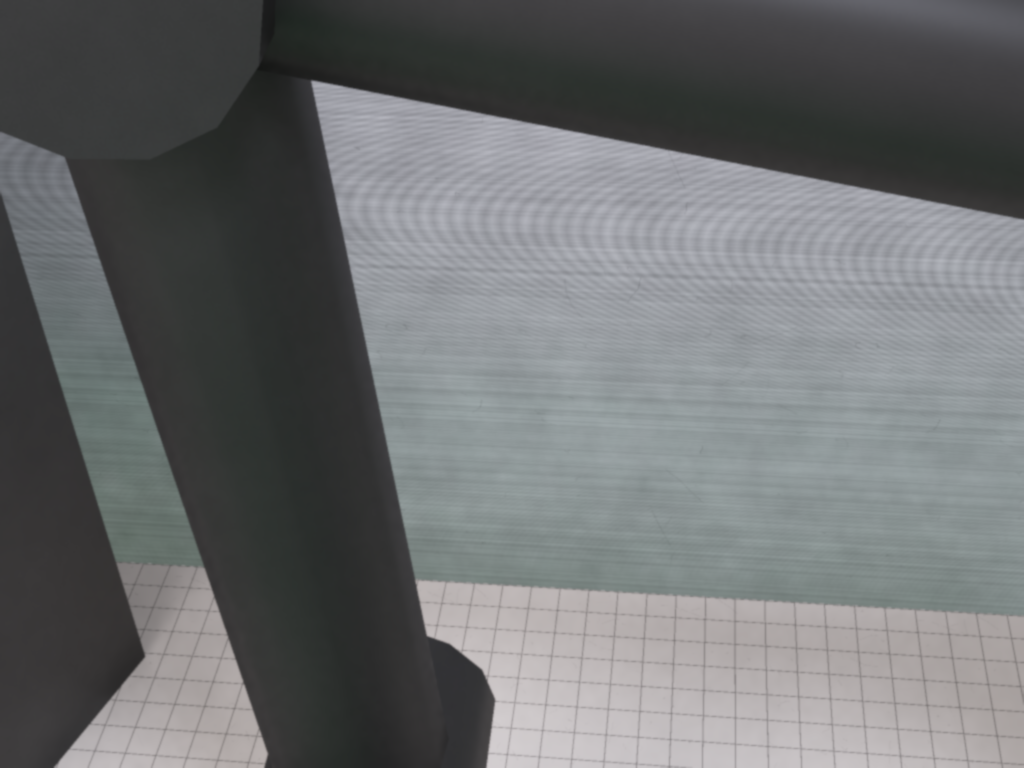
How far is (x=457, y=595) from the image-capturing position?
1033 millimetres

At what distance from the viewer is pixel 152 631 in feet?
3.342

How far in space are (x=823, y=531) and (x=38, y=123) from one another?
0.929m

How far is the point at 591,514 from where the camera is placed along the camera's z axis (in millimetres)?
1237

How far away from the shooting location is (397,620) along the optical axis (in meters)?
0.581

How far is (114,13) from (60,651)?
622 millimetres

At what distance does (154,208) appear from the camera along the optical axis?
43.4cm

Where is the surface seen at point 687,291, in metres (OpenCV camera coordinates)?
(0.131, -0.069, 1.076)

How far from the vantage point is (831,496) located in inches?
46.88

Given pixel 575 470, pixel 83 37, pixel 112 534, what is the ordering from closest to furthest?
pixel 83 37
pixel 575 470
pixel 112 534

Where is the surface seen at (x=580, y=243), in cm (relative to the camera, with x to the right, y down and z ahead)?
(5.0, -10.3, 106.0)

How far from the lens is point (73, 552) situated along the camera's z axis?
89.6 centimetres

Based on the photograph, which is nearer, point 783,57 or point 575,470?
point 783,57

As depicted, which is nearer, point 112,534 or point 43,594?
point 43,594

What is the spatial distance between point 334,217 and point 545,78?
0.113 meters

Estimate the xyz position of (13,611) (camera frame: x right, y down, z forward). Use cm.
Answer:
(-29.6, 13.5, 85.6)

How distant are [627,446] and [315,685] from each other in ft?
2.080

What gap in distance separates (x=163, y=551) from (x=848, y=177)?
1.031 metres

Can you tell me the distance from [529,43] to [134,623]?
2.278 ft

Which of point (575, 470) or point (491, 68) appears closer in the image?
point (491, 68)

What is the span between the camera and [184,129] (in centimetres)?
39.6

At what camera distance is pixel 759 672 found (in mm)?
968

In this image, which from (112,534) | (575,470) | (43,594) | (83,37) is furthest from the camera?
(112,534)
